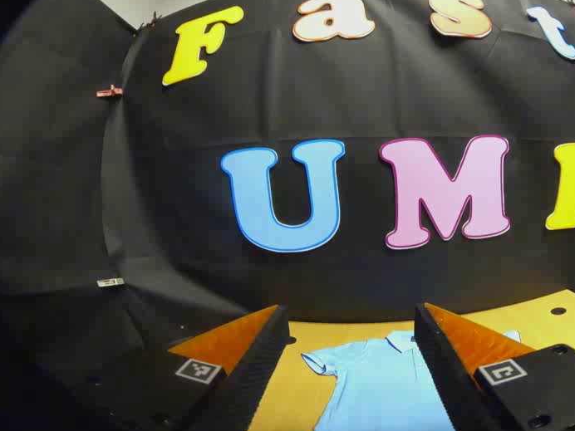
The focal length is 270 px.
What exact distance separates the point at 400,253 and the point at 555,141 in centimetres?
59.1

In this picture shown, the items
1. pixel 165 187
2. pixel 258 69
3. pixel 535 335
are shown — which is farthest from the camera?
pixel 165 187

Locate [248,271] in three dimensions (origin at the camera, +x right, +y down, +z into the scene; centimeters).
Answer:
(-12.4, 19.0, 78.7)

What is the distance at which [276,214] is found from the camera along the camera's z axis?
0.70 meters

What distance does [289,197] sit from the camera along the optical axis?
68.5 centimetres

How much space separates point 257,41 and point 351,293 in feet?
3.01

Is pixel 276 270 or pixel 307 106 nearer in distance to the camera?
pixel 307 106

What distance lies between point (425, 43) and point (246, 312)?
113.3 cm

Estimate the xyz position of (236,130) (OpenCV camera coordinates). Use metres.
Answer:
(-0.152, -0.260, 0.702)

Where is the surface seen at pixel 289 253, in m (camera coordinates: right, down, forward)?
(0.003, 0.119, 0.726)

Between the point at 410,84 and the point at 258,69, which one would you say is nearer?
the point at 410,84

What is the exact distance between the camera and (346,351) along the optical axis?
2.061ft

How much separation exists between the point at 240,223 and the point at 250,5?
86.4 centimetres

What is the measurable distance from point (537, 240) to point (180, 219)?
3.513ft

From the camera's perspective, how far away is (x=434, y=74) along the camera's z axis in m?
0.54

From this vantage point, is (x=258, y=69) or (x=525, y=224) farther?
(x=258, y=69)

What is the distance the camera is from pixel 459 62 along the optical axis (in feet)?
1.64

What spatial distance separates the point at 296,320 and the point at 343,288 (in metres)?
0.25

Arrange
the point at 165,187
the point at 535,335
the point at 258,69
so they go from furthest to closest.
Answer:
the point at 165,187 → the point at 258,69 → the point at 535,335

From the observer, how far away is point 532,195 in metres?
0.49

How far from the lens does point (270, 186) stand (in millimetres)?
694

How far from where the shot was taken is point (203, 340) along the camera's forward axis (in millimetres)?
116

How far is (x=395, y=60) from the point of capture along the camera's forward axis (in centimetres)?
56.9
